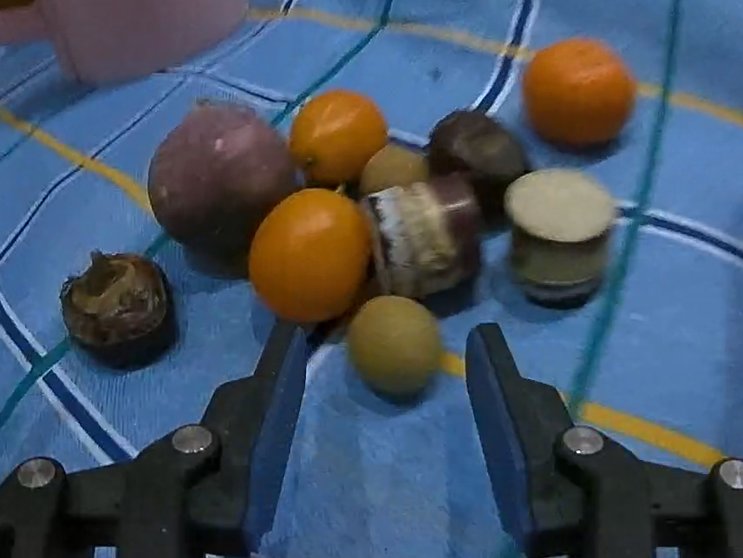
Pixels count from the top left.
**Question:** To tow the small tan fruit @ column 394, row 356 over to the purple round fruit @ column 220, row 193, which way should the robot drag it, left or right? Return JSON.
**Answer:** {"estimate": "left"}

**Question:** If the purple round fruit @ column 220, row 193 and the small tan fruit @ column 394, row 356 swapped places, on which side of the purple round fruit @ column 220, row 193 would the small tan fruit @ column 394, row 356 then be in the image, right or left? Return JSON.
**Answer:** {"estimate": "left"}

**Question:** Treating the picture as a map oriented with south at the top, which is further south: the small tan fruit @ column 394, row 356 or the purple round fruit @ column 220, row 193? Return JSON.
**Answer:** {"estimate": "the purple round fruit"}

